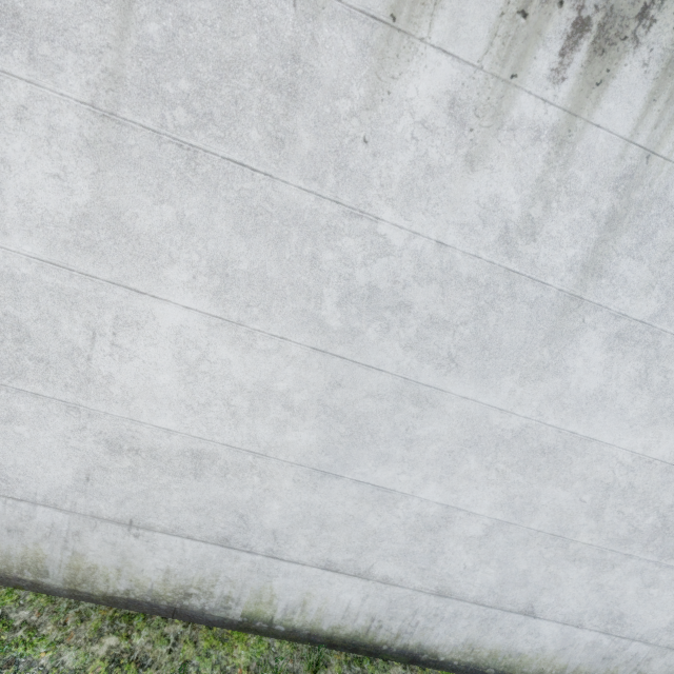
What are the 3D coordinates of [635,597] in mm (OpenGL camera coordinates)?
(4059, -3544, -4582)

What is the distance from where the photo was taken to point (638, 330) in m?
3.52

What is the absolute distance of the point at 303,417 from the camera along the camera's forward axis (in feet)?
11.7

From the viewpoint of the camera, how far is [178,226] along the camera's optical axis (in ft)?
9.86

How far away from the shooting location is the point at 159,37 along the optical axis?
103 inches

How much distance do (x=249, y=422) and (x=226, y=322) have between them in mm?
1096

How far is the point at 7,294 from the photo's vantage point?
10.1 feet

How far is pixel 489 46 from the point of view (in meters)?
2.76

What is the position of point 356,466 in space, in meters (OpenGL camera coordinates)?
(0.22, -1.45, -3.78)

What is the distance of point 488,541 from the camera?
418 centimetres

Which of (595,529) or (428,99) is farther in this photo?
(595,529)

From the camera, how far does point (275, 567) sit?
4105mm

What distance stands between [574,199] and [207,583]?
580 centimetres

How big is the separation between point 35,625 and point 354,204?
566 centimetres

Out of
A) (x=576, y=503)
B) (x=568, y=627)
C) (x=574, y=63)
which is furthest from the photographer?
(x=568, y=627)

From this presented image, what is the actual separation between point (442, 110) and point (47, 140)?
3.29 m

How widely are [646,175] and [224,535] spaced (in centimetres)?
570

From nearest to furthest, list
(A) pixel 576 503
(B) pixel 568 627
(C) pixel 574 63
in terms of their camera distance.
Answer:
1. (C) pixel 574 63
2. (A) pixel 576 503
3. (B) pixel 568 627

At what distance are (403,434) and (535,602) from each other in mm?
3240

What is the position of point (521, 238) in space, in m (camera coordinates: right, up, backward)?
(1.75, 0.93, -3.20)

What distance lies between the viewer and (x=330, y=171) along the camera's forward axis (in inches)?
116

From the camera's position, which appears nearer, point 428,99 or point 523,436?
point 428,99

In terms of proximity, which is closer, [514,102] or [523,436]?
[514,102]
